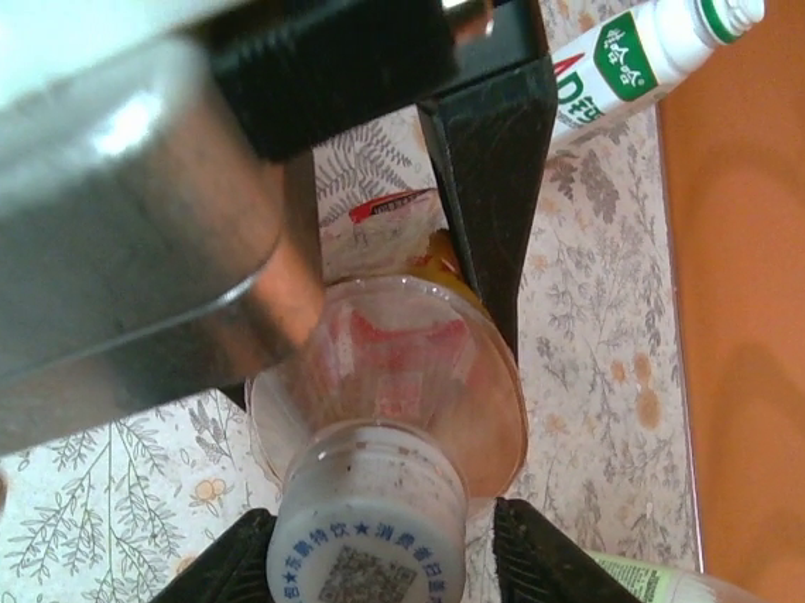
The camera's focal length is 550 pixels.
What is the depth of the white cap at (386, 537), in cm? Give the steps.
Real size ≈ 2.9 cm
Edges: (273, 535), (464, 539)
Size in the image = √((464 − 273)² + (539 − 535)²) = 191 px
Distance from the camera = focal length × real size / size in the image = 550 × 2.9 / 191 = 8.4 cm
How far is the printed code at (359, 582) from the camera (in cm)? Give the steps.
Real size ≈ 1.1 cm
Edges: (331, 572), (404, 598)
Size in the image = √((404 − 331)² + (598 − 572)²) = 77 px
Distance from the camera = focal length × real size / size in the image = 550 × 1.1 / 77 = 7.9 cm
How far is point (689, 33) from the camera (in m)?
0.307
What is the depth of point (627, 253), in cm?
54.8
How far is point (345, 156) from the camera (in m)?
0.382
